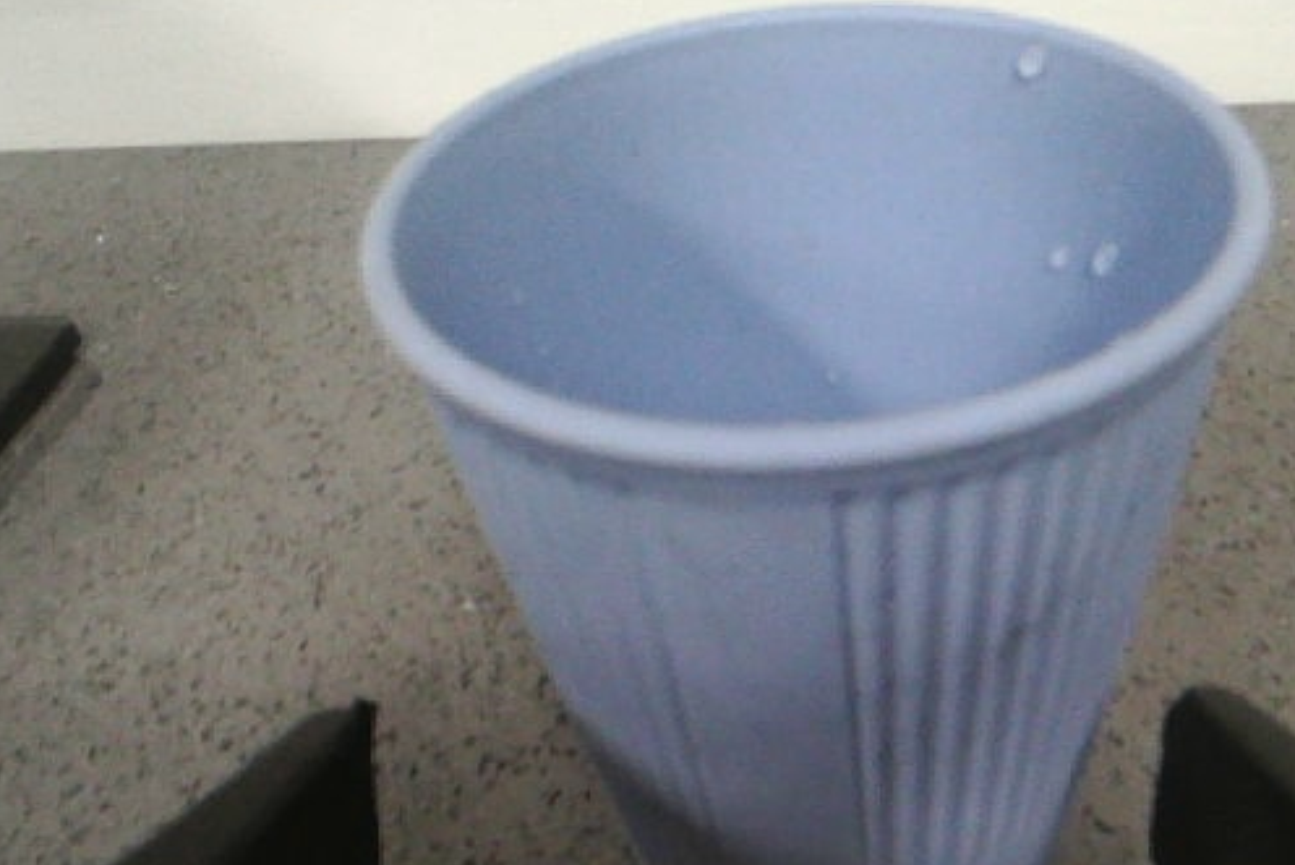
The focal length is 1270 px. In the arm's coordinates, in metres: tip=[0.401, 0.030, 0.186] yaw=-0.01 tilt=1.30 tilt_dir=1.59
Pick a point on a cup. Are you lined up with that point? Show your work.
Cup: pixel (821, 497)
Spot straight below the gripper: (784, 790)
Offset right in the picture ≈ 0.006 m
Offset up in the picture ≈ -0.001 m
Picture right, in the arm's axes = (cos(yaw), sin(yaw)) = (cos(-0.01), sin(-0.01)) = (1.000, -0.010)
Picture up, in the arm's axes = (-sin(yaw), cos(yaw)) = (0.010, 1.000)
Move = offset right · picture right + offset up · picture up = 0.006 · (1.000, -0.010) + (-0.001) · (0.010, 1.000) = (0.006, -0.001) m
New position = tip + move = (0.401, 0.030) + (0.006, -0.001) = (0.407, 0.029) m
Distance to move = √(0.006² + (-0.001)²) = 0.006 m
Lined up (within 0.02 m)? 0.006 < 0.02, so yes
